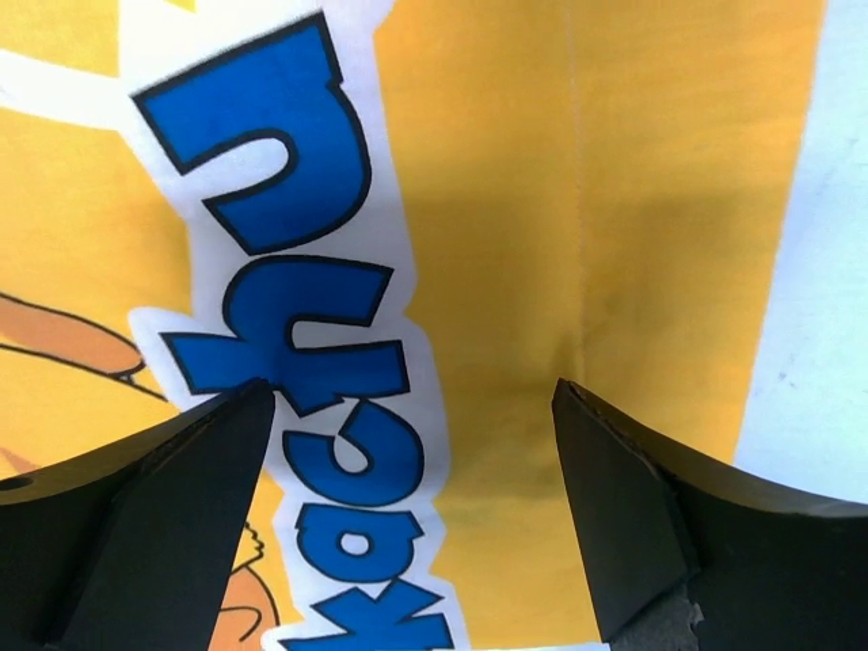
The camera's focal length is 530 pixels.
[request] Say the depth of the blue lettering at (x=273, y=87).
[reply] 111mm from the camera.
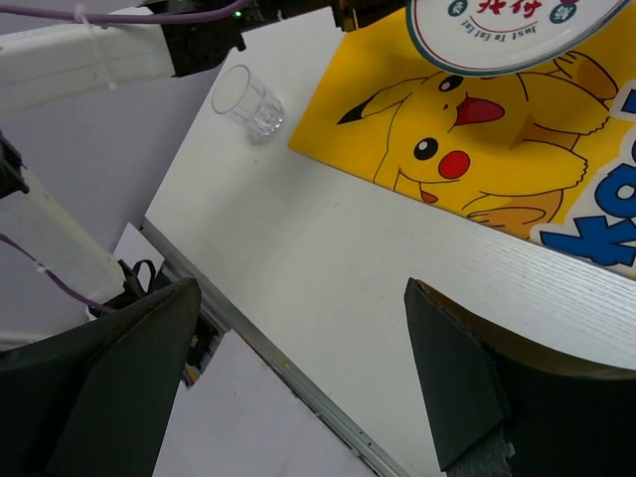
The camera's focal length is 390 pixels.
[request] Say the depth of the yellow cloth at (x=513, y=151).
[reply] 401mm from the camera.
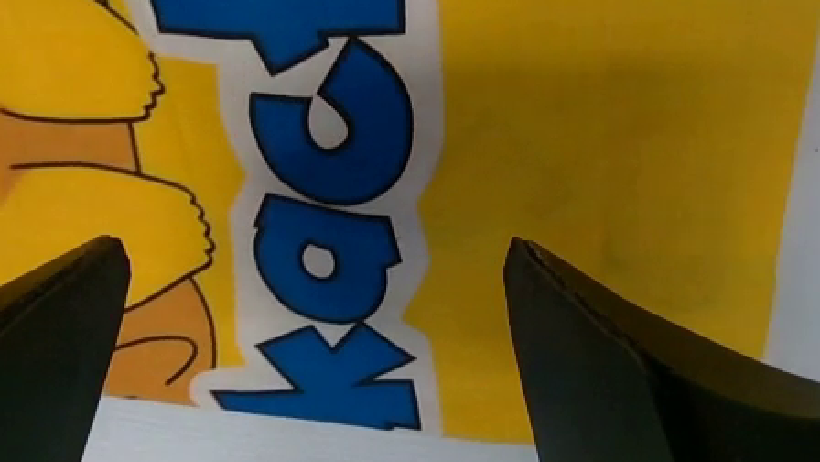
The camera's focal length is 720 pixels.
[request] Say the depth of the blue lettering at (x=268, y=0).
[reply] 188mm from the camera.
